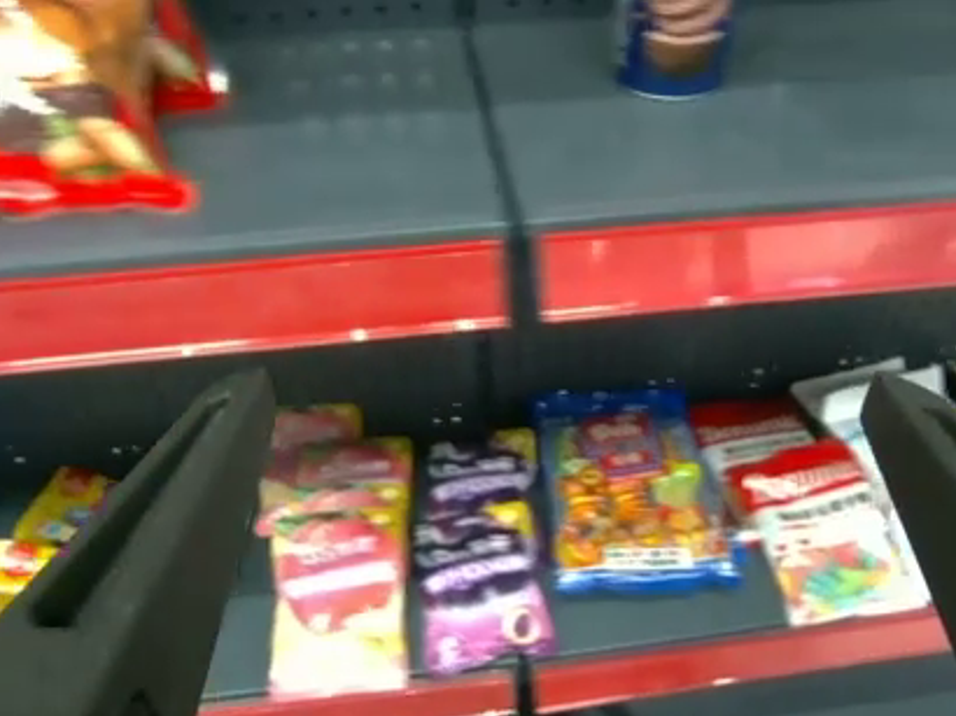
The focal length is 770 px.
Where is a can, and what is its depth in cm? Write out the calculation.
Position in the image: (686, 71)
Endpoints: (619, 48), (726, 48)
Apparent span = 726 − 619 = 107 px
Physical span ≈ 6.1 cm
Distance = focal length × physical span ÷ apparent span = 770 × 6.1 ÷ 107 = 43.9 cm
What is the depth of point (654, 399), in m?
0.80
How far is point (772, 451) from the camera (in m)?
0.75
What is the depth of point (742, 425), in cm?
79.1
